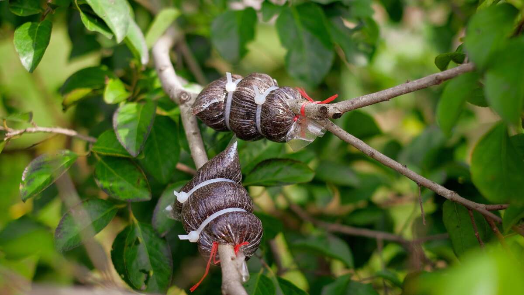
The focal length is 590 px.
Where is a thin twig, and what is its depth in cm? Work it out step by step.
Pixel: (406, 170)
Edges: (318, 121), (500, 222)
Size in the image = √((500 - 318)² + (222 - 121)²) = 208 px
Actual size ≈ 14.6 cm
Distance from the camera = focal length × actual size / size in the image = 590 × 14.6 / 208 = 41.4 cm
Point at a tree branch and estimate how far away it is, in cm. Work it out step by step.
Pixel: (377, 96)
Edges: (296, 113), (474, 69)
Size in the image = √((474 - 296)² + (113 - 69)²) = 183 px
Actual size ≈ 12.2 cm
Distance from the camera = focal length × actual size / size in the image = 590 × 12.2 / 183 = 39.3 cm
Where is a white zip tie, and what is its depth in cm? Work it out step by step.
Pixel: (197, 232)
Edges: (180, 239), (241, 208)
Size in the image = √((241 - 180)² + (239 - 208)²) = 68 px
Actual size ≈ 4.7 cm
Distance from the camera = focal length × actual size / size in the image = 590 × 4.7 / 68 = 40.8 cm
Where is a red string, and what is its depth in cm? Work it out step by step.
Pixel: (215, 260)
Edges: (189, 289), (247, 241)
Size in the image = √((247 - 189)² + (289 - 241)²) = 75 px
Actual size ≈ 5.1 cm
Distance from the camera = focal length × actual size / size in the image = 590 × 5.1 / 75 = 40.1 cm
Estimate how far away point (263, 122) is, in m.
0.442
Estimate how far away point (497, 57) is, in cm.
34.8
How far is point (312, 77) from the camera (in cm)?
60.0
